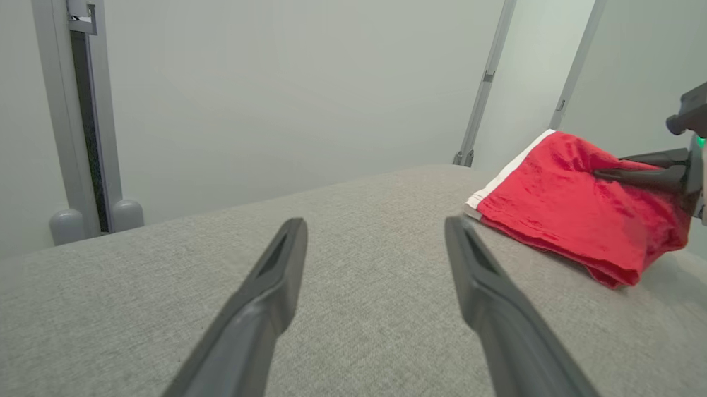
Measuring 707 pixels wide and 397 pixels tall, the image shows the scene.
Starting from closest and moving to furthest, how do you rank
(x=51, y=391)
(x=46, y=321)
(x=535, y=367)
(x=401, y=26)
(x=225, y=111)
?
(x=535, y=367), (x=51, y=391), (x=46, y=321), (x=225, y=111), (x=401, y=26)

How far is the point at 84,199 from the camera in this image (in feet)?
1.66

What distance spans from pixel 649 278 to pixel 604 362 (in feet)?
0.57

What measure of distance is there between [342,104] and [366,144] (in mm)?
134

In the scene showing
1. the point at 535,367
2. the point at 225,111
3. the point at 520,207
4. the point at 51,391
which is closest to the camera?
the point at 535,367

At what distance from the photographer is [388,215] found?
0.34 m

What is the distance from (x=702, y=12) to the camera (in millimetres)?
737

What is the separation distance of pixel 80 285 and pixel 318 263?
0.451 ft

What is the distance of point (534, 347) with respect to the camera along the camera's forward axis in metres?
0.06

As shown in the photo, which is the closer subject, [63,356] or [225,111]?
[63,356]

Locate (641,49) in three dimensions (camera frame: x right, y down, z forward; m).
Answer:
(0.776, -0.405, 0.856)

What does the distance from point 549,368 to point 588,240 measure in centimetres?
30.1

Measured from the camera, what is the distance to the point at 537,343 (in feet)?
0.20

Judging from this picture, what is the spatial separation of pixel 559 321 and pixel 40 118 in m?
0.59

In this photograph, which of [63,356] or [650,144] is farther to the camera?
[650,144]

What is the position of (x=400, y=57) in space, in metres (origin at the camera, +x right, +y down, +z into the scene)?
(0.110, -0.326, 0.798)

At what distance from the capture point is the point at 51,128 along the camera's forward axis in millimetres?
447

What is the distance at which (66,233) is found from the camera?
49.3 cm

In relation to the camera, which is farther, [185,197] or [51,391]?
[185,197]

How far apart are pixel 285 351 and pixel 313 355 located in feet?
0.04

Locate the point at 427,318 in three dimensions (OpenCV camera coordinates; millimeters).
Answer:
(45, 74, 208)

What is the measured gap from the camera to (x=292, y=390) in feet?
0.50

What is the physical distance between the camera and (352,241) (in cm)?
28.4
